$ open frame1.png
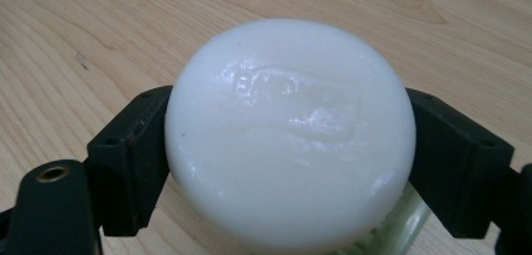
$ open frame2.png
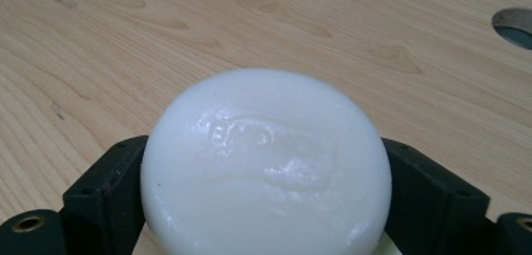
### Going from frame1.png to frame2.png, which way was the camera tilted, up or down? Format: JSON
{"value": "up"}

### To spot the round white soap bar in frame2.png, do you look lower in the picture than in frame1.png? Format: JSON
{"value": "yes"}

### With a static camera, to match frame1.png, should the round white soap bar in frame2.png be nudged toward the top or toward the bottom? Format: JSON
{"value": "toward the top"}

